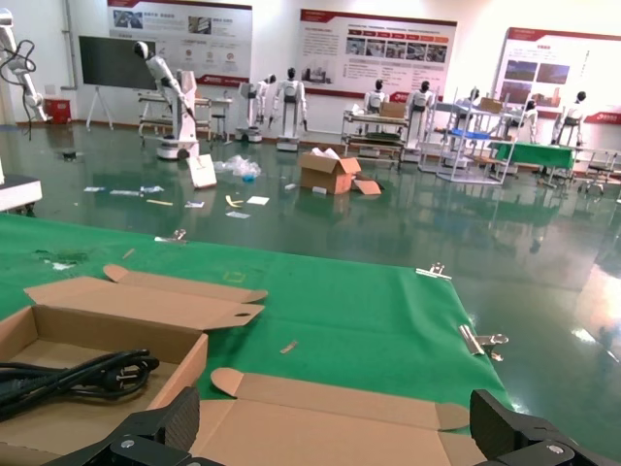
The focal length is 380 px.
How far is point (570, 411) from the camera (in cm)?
152.8
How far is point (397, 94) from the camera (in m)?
6.638
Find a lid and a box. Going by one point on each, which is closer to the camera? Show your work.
Lid: at (117, 274), depth ≈ 69.5 cm
Box: at (281, 421), depth ≈ 41.3 cm
Comparison: 41.3 < 69.5
Answer: box
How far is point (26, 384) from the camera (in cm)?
40.1
